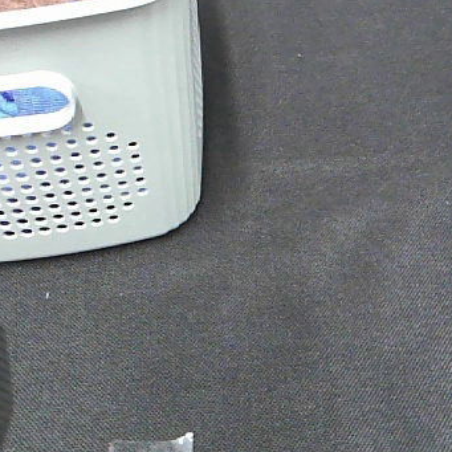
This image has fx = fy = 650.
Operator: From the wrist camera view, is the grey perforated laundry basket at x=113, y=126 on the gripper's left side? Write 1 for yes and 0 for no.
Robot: 1
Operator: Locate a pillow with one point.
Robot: not found
